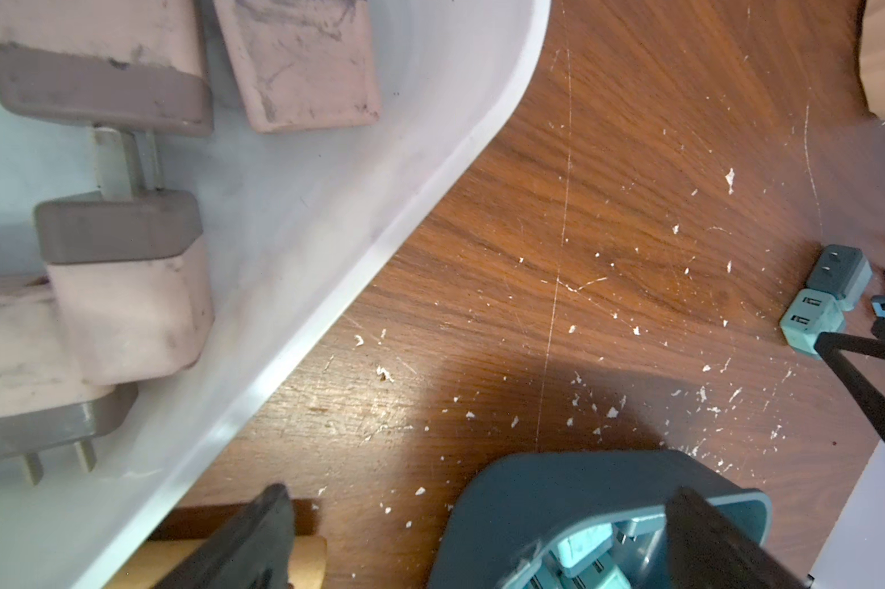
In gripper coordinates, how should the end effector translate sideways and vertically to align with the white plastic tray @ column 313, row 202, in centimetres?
6.0 centimetres to the left / 4.4 centimetres up
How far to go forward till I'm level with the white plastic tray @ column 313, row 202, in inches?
3.0 inches
